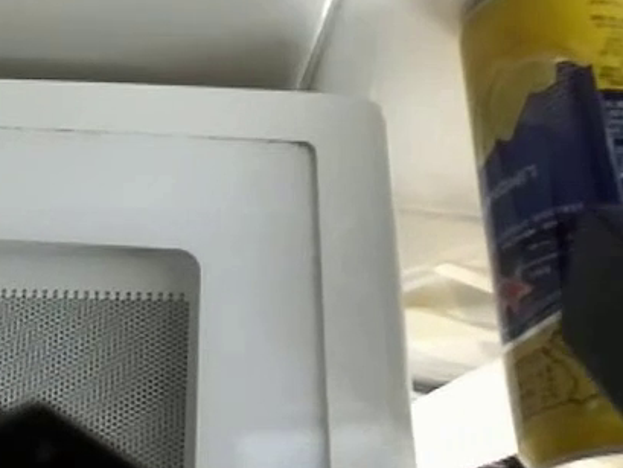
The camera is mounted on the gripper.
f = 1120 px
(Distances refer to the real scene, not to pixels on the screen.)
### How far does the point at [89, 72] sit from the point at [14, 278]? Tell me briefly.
approx 88 millimeters

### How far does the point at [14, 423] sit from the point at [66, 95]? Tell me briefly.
approx 267 millimeters

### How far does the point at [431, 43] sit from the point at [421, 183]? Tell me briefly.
approx 81 millimeters

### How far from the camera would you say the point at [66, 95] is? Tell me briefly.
The depth is 350 millimeters.

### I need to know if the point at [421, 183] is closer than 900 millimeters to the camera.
yes

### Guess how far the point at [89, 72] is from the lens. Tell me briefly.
Close to 380 millimeters.

